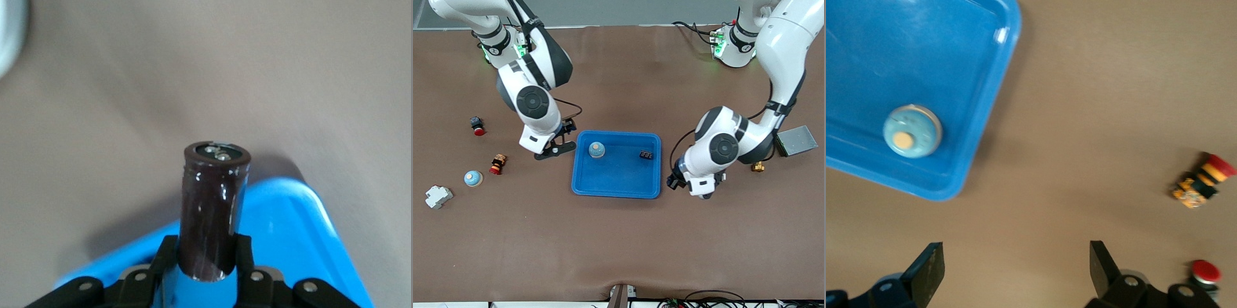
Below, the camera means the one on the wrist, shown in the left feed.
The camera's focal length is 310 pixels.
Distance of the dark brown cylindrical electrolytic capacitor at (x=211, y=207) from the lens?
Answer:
around 0.13 meters
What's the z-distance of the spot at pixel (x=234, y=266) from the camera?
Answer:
around 0.15 meters
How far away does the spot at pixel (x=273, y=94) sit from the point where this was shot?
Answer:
around 0.24 meters
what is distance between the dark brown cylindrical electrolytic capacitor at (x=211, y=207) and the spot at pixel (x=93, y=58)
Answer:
around 0.17 meters
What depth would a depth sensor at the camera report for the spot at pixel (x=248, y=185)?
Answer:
around 0.27 meters
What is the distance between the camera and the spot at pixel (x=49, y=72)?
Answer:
around 0.25 meters
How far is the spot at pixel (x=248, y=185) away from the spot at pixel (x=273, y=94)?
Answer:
around 0.08 meters
